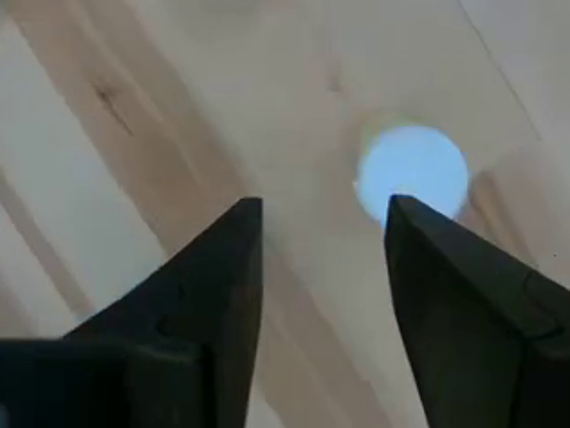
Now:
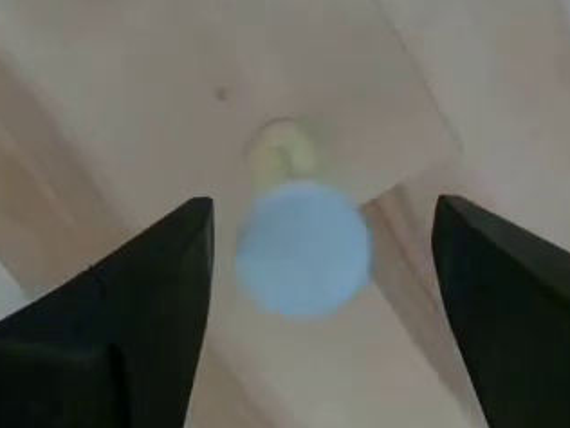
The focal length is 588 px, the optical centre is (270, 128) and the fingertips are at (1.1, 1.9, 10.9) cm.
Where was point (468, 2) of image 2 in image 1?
[544, 14]
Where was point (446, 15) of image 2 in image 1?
[525, 24]
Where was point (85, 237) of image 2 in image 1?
[216, 203]
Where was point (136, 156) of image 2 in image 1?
[262, 135]
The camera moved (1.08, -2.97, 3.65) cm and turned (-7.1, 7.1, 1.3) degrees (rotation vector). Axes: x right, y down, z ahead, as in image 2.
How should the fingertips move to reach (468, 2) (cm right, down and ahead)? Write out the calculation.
In image 1: (544, 14)
Lens distortion: small
Corrected for the turn = (544, 14) rotated by (7.1, -7.1, -1.3) degrees = (463, -62)
Parallax in y = -62 - 2 = -64 px
Pixels from centre = -62 - 128 = -190 px
Depth = (focal length * move down - pixels from centre * move ahead) / parallax = (588 * (-2.97) - (-190) * 3.65) / (-64) = (-1746.36 - (-693.5)) / (-64) = -1052.86 / (-64) = 16.5 cm
Right of the camera = (x - centre x) * depth / focal length = (468 - 270) * 16.5 / 588 = 5.6 cm
Down from the camera = (y - centre y) * depth / focal length = (2 - 128) * 16.5 / 588 = -3.5 cm
From the fingertips = (right, down, depth) - fingertips = (5.6, -3.5, 16.5) - (1.1, 1.9, 10.9) = (4.5, -5.4, 5.6) cm
Would the fingertips close on that exact spot? no
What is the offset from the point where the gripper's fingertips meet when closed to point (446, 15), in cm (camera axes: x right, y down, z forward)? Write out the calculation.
In image 1: (525, 24)
Lens distortion: small
Corrected for the turn = (525, 24) rotated by (7.1, -7.1, -1.3) degrees = (445, -52)
Parallax in y = -52 - 15 = -67 px
Pixels from centre = -52 - 128 = -180 px
Depth = (focal length * move down - pixels from centre * move ahead) / parallax = (588 * (-2.97) - (-180) * 3.65) / (-67) = (-1746.36 - (-657)) / (-67) = -1089.36 / (-67) = 16.3 cm
Right of the camera = (x - centre x) * depth / focal length = (446 - 270) * 16.3 / 588 = 4.9 cm
Down from the camera = (y - centre y) * depth / focal length = (15 - 128) * 16.3 / 588 = -3.1 cm
From the fingertips = (right, down, depth) - fingertips = (4.9, -3.1, 16.3) - (1.1, 1.9, 10.9) = (3.8, -5.0, 5.4) cm
Would the fingertips close on that exact spot? no
